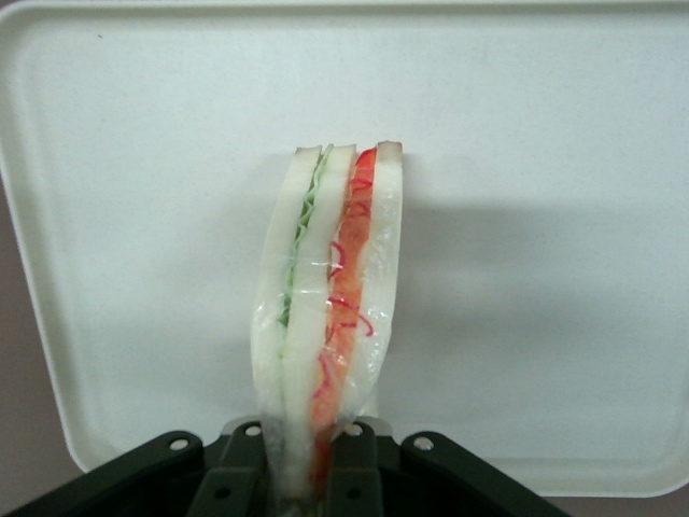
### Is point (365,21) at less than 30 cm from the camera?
Yes.

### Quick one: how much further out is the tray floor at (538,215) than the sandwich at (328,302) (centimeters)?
8.6 cm.

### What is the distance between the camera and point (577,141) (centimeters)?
20.0 cm.

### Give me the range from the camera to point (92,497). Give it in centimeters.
9.1 cm.

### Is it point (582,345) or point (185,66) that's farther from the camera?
Point (582,345).

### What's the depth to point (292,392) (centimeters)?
11.4 cm.

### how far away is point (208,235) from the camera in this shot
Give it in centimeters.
21.9 cm.

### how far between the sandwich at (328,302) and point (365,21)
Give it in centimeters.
13.7 cm.

